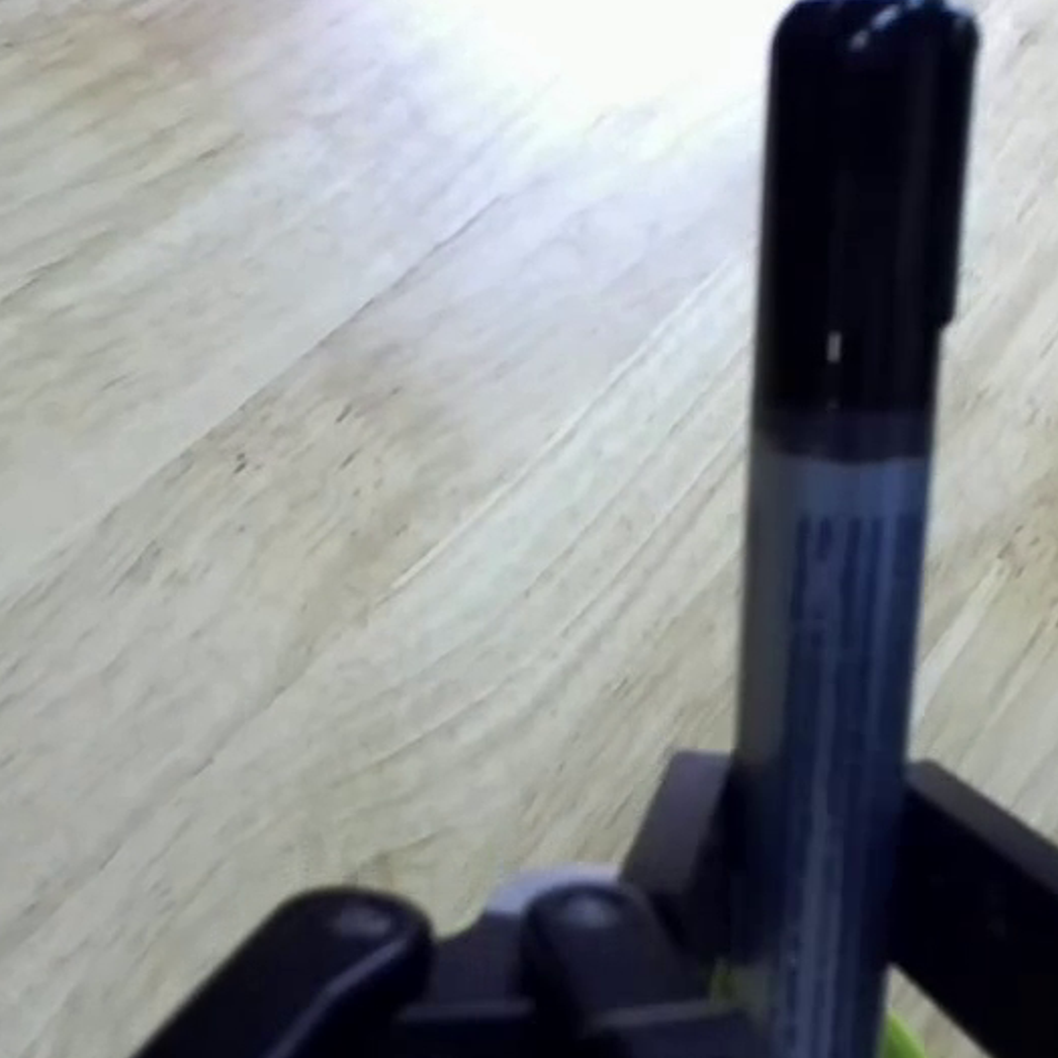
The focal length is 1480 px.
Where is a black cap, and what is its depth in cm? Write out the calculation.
Pixel: (872, 53)
Edge pixels: (763, 216), (959, 228)
Size in pixels = √((959 − 763)² + (228 − 216)²) = 196 px
True size ≈ 1.8 cm
Distance = focal length × true size / size in pixels = 1480 × 1.8 / 196 = 13.6 cm
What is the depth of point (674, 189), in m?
0.389
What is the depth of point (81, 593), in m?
0.295
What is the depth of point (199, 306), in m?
0.330
